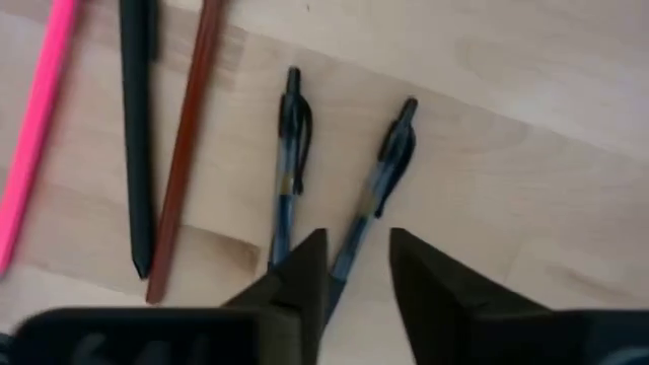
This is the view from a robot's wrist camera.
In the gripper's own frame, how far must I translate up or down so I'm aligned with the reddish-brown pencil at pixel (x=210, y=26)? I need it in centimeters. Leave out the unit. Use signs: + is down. -6.8
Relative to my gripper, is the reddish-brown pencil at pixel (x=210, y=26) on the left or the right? left
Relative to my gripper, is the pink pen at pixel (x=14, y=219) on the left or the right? left
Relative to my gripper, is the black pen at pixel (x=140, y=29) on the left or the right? left
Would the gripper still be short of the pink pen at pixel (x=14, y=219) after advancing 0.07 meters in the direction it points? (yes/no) No.
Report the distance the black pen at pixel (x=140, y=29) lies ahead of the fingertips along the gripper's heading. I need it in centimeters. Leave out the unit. 4.8
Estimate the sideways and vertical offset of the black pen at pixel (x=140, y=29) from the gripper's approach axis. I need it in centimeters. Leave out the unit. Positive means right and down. -8.5, -6.7
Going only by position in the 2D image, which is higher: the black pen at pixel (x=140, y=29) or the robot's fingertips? The black pen at pixel (x=140, y=29).
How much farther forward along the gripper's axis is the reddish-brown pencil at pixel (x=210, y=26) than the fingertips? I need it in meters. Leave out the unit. 0.048
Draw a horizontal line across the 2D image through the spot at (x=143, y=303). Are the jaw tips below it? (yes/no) No.
